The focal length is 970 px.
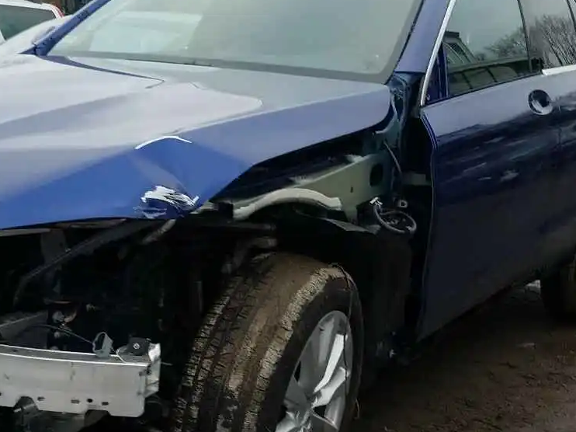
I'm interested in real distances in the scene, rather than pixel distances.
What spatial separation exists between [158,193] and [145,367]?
43cm

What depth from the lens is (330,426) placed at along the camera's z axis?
311 cm

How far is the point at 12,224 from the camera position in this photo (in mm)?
2201

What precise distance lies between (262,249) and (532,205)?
1.76m

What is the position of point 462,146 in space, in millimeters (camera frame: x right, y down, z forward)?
(619, -248, 3578)

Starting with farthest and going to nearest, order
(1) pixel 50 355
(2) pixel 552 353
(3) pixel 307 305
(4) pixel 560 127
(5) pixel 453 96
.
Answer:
(2) pixel 552 353
(4) pixel 560 127
(5) pixel 453 96
(3) pixel 307 305
(1) pixel 50 355

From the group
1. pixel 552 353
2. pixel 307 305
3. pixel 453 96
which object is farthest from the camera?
pixel 552 353

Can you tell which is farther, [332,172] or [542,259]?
[542,259]

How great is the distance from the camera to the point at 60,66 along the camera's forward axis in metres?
3.68

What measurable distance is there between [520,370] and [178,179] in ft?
10.1

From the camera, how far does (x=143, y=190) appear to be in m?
2.36

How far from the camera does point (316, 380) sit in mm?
3021

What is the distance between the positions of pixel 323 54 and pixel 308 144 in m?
0.85

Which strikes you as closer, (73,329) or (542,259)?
(73,329)

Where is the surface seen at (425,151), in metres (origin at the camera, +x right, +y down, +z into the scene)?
(0.46, -0.22, 3.41)

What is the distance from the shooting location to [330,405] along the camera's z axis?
10.3 feet

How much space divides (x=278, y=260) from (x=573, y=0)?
321 centimetres

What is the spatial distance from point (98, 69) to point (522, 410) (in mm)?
2422

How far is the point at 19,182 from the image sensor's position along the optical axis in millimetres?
2294

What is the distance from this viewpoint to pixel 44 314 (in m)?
2.50

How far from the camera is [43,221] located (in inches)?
87.9

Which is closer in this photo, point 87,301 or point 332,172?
point 87,301

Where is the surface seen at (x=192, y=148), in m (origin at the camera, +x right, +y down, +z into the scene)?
(-0.25, -0.18, 2.54)
